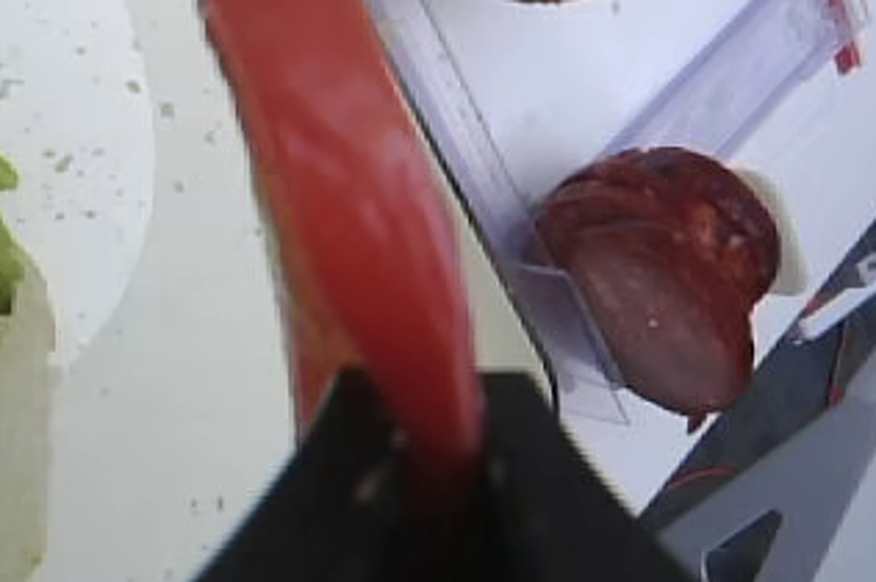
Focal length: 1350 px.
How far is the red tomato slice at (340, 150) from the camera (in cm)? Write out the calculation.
Physical size ≈ 1.2 cm
Edge pixels: (257, 173), (412, 131)
Size in pixels = √((412 - 257)² + (173 - 131)²) = 161 px
Depth = focal length · physical size / size in pixels = 1350 · 1.2 / 161 = 10.1 cm
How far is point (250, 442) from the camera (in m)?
0.32
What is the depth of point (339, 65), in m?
0.10
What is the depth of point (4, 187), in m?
0.25
